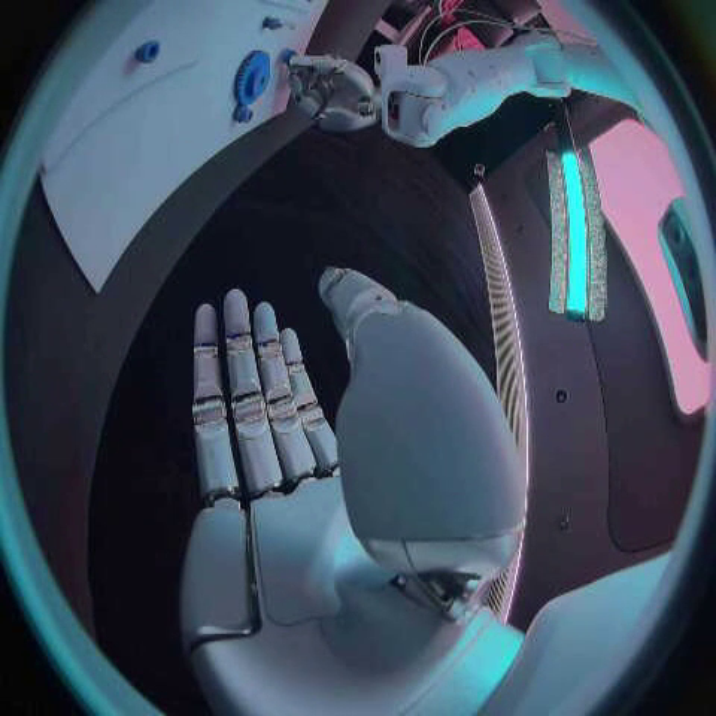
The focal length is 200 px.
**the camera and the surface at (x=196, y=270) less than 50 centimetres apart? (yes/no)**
Yes.

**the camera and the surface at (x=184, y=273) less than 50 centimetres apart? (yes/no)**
Yes.

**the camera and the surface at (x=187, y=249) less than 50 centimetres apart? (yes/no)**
Yes.

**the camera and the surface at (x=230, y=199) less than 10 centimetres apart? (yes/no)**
No.

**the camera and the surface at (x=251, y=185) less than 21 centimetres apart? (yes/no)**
No.

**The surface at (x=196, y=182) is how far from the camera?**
16.9 centimetres.

